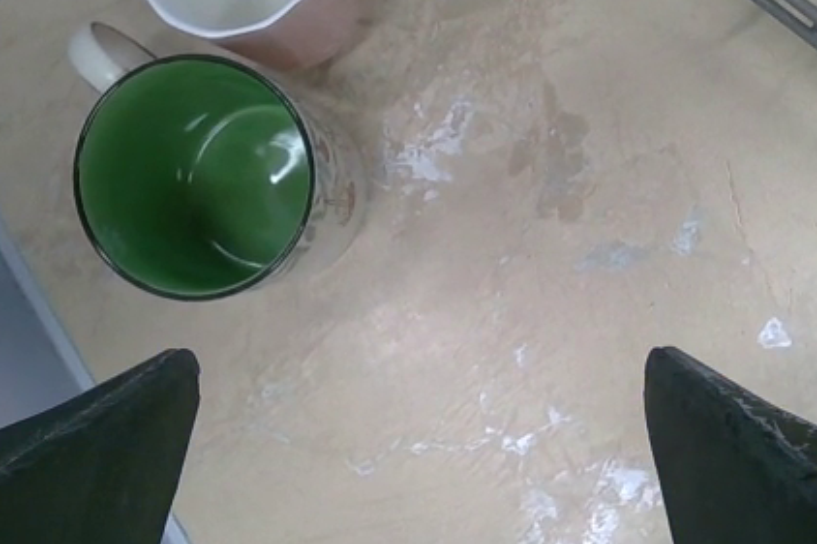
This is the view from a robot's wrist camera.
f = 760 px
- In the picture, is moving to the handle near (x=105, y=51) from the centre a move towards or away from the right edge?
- Away from.
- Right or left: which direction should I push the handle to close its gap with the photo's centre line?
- Right.
